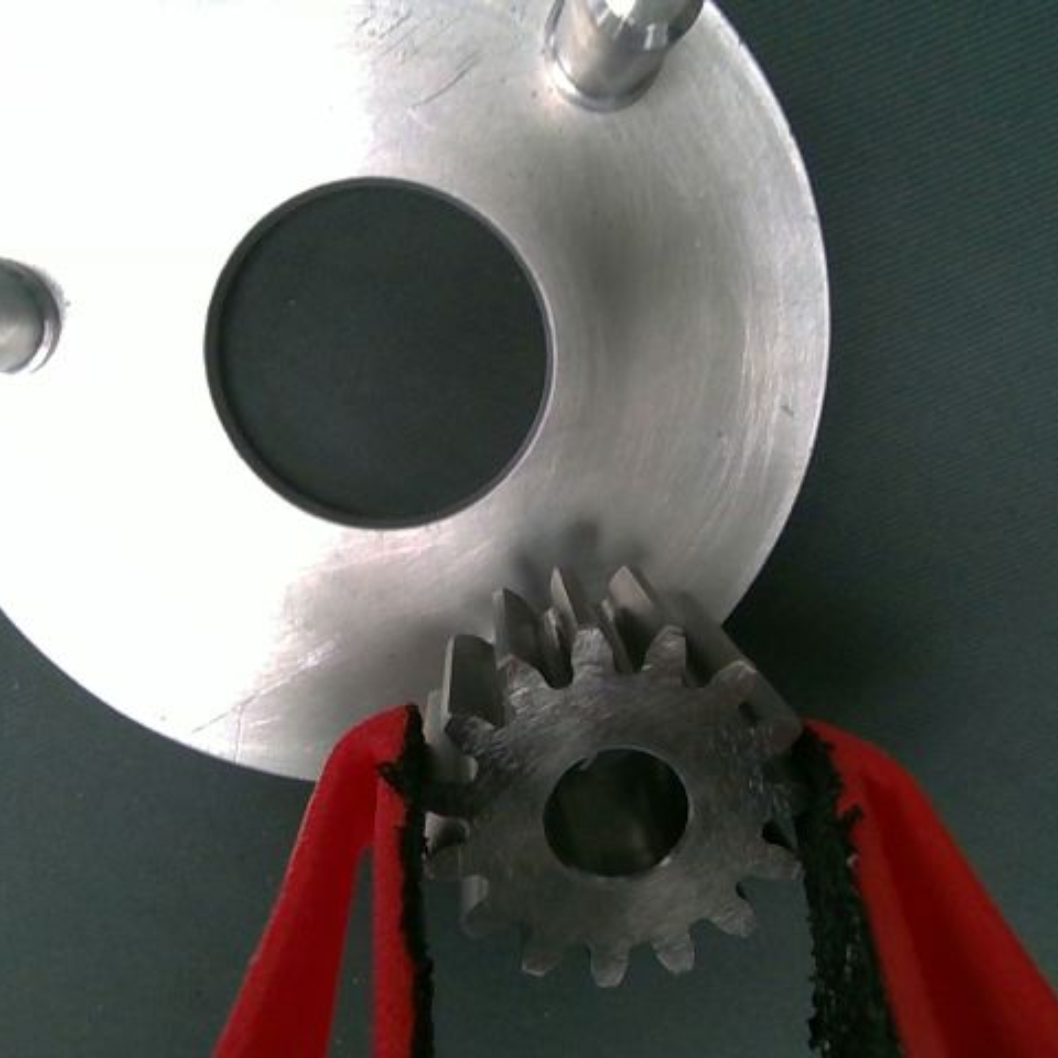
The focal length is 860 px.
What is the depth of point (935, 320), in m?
0.135
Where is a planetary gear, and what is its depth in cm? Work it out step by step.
Pixel: (609, 805)
Endpoints: (611, 578), (617, 982)
Span in the image = √((617 - 611)² + (982 - 578)²) = 404 px
Real span ≈ 4.6 cm
Distance = focal length · real span / span in the image = 860 · 4.6 / 404 = 9.8 cm
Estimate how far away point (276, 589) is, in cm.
12.7
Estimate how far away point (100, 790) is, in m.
0.140
